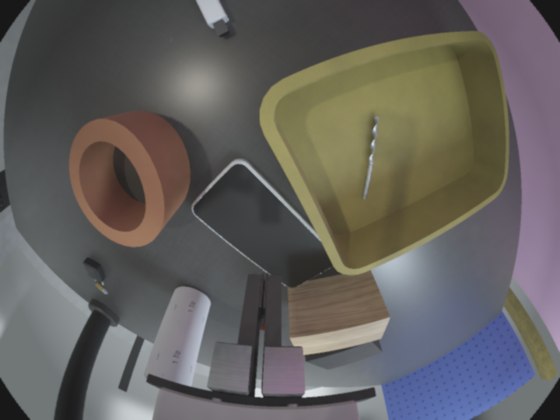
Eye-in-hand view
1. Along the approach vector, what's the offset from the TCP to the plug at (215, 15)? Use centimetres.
4.4 centimeters
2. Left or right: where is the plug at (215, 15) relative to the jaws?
left
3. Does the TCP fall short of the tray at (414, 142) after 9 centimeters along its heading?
no
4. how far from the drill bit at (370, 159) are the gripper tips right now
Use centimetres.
12.6 centimeters
